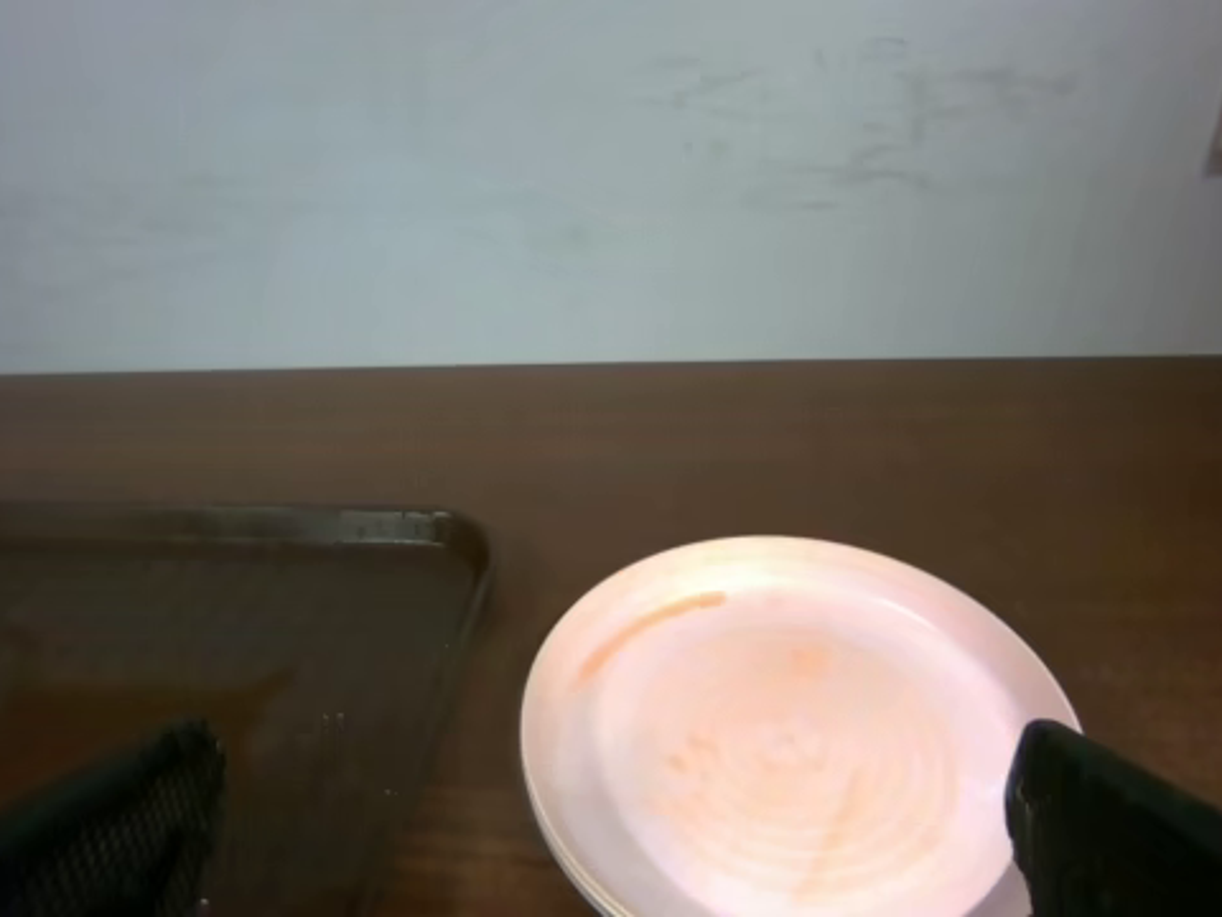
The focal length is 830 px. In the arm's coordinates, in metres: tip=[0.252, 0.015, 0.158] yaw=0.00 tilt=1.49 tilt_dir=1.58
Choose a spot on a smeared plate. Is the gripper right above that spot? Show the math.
Smeared plate: at (785, 699)
Spot straight below the gripper: below the image
Error right in the image ≈ 0.054 m
Error up in the image ≈ 0.160 m
Image right, in the arm's axes = (cos(yaw), sin(yaw)) = (cos(0.00), sin(0.00)) = (1.000, 0.000)
Image up, in the arm's axes = (-sin(yaw), cos(yaw)) = (0.000, 1.000)
Move = error right * image right + error up * image up = 0.054 * (1.000, 0.000) + 0.160 * (0.000, 1.000) = (0.054, 0.160) m
Goal = tip + move = (0.252, 0.015) + (0.054, 0.160) = (0.306, 0.175) m
Distance to move = sqrt(0.054^2 + 0.160^2) = 0.169 m
Lined up (within 0.02 m)? 0.169 >= 0.02, so no
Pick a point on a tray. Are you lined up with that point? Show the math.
Tray: at (26, 627)
Spot straight below the gripper: below the image
Error right in the image ≈ -0.290 m
Error up in the image ≈ 0.230 m
Image right, in the arm's axes = (cos(yaw), sin(yaw)) = (cos(0.00), sin(0.00)) = (1.000, 0.000)
Image up, in the arm's axes = (-sin(yaw), cos(yaw)) = (0.000, 1.000)
Move = error right * image right + error up * image up = -0.290 * (1.000, 0.000) + 0.230 * (0.000, 1.000) = (-0.290, 0.230) m
Goal = tip + move = (0.252, 0.015) + (-0.290, 0.230) = (-0.038, 0.245) m
Distance to move = sqrt((-0.290)^2 + 0.230^2) = 0.370 m
Lined up (within 0.02 m)? 0.370 >= 0.02, so no
